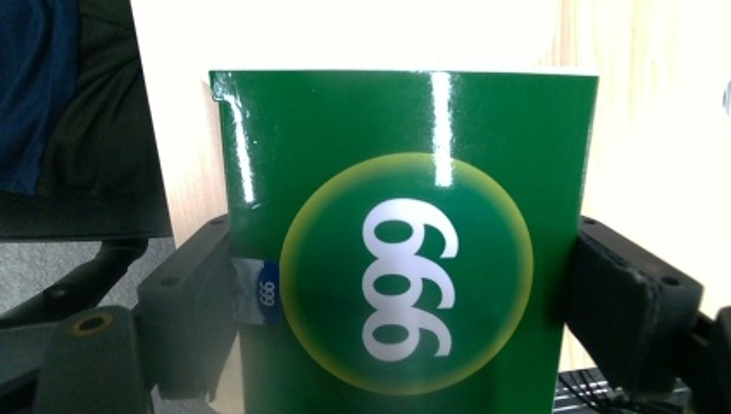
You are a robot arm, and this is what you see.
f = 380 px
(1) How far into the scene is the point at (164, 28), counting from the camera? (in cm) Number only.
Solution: 28.8
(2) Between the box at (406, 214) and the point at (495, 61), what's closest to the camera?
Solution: box at (406, 214)
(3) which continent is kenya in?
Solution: africa
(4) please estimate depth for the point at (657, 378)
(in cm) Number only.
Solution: 6.6
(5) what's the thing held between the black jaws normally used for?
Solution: packaging and holding a product
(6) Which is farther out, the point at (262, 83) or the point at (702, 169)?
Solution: point at (702, 169)
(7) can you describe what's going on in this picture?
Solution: a black gripper has its two jaws on either side of a glossy green box with a yellow-edged circle and white digits on it. it's over a light wood-look surface, with dark fabric and a grey floor visible off to the left.
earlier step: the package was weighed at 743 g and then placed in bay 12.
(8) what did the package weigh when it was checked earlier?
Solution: it weighed 743 g.
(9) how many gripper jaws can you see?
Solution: there are two gripper jaws.
